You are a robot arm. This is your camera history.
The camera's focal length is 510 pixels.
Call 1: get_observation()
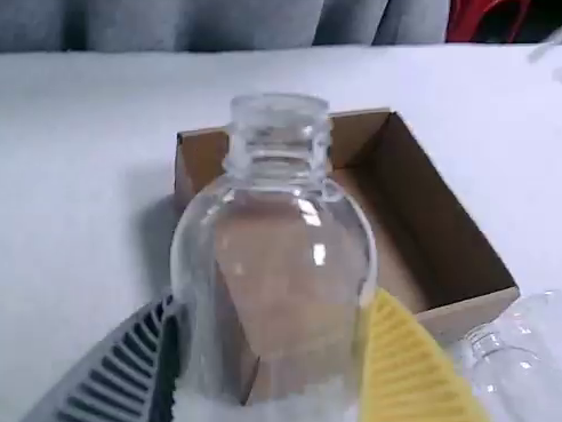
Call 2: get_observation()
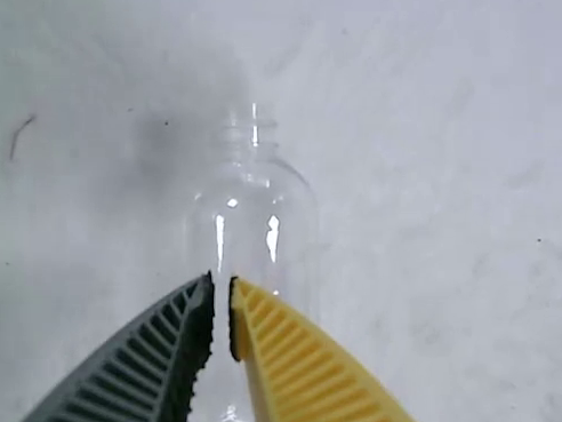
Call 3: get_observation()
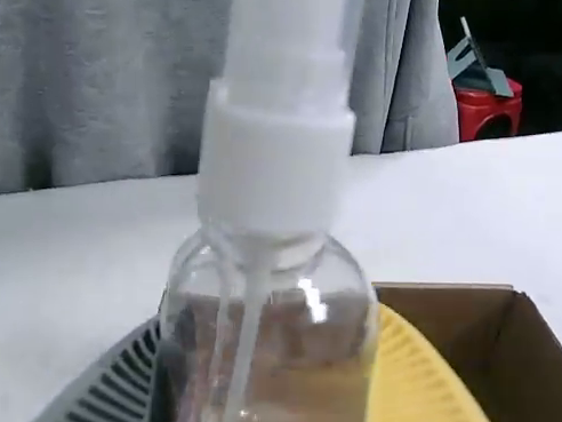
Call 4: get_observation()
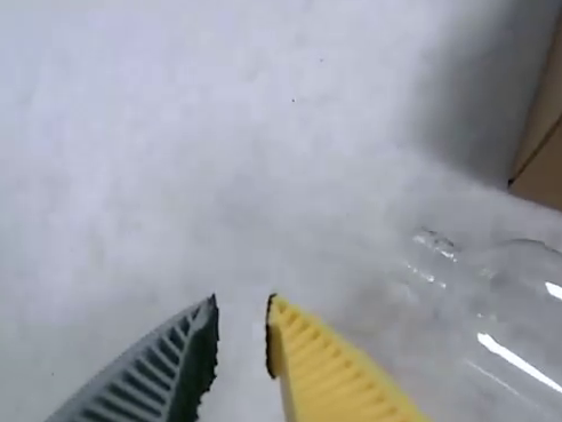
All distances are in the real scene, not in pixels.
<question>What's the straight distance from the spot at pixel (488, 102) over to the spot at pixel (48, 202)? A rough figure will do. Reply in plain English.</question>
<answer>The distance is about 7 in.</answer>
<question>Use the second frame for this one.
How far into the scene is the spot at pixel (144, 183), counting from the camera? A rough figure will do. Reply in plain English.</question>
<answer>Maybe 7 in.</answer>
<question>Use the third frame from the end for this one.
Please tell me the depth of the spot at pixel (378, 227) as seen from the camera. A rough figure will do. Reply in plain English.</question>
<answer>The spot at pixel (378, 227) sits about 7 in away.</answer>
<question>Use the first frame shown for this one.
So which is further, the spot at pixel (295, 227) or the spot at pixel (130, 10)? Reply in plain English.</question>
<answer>Looks like the spot at pixel (130, 10).</answer>
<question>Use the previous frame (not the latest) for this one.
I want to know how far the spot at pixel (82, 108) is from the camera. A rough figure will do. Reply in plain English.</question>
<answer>I'd say 13 in.</answer>
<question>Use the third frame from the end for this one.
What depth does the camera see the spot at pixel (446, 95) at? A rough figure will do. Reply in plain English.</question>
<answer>8 in from the camera.</answer>
